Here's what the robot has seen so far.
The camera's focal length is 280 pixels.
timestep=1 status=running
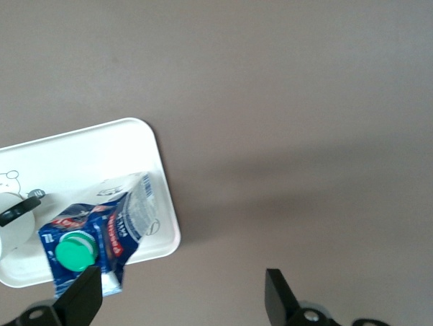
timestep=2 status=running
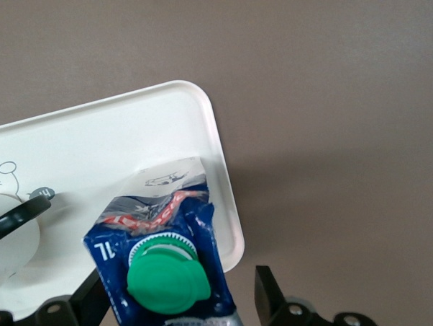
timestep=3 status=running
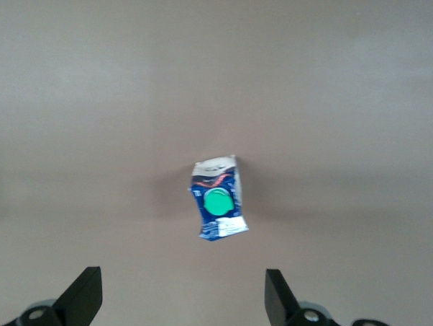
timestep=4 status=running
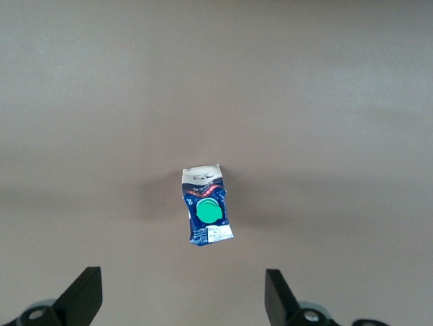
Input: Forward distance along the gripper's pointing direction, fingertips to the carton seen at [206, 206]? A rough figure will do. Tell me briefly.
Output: Something like 217 mm.
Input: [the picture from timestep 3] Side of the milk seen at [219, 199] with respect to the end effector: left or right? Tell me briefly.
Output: Hmm, right.
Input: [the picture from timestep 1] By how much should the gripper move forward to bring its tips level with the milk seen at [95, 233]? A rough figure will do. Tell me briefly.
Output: Looks like 78 mm.
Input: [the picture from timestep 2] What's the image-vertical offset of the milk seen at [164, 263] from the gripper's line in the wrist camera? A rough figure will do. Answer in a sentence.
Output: Moving 30 mm up aligns it.
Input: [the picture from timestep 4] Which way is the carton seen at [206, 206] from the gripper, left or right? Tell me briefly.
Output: Right, judging by the image.
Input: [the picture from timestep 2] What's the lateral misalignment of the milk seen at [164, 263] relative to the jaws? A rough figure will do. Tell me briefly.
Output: For the milk seen at [164, 263]: 6 mm to the left.
